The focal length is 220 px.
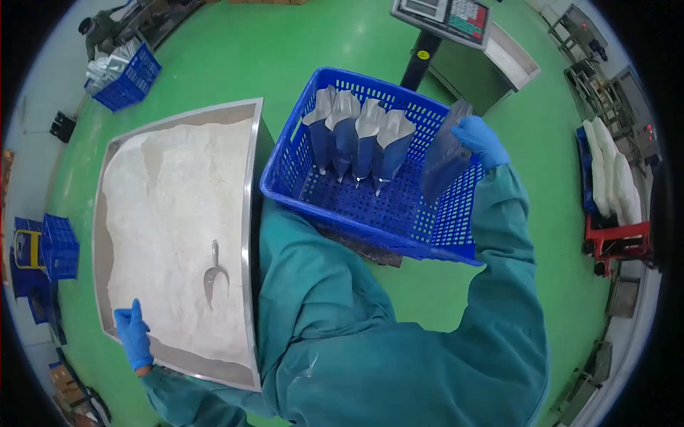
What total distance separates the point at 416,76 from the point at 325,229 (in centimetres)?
62.5

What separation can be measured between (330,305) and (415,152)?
695 millimetres

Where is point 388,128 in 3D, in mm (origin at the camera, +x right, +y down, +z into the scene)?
(186, -301, 678)

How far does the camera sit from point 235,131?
631mm

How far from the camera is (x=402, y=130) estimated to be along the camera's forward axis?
0.687 metres

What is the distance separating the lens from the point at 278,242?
0.467 metres

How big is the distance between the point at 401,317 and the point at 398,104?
1056 millimetres

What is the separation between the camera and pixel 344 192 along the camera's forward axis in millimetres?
864

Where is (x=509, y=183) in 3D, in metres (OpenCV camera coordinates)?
(0.295, -0.058, 0.277)

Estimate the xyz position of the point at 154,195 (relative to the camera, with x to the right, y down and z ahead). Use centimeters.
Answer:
(-69.1, -8.6, 63.2)

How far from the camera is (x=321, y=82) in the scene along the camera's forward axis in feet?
1.857

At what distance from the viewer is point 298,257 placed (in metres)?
0.461

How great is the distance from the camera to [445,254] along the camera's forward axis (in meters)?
0.468

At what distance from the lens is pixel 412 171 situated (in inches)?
34.23

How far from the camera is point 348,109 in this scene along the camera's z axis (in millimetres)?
675
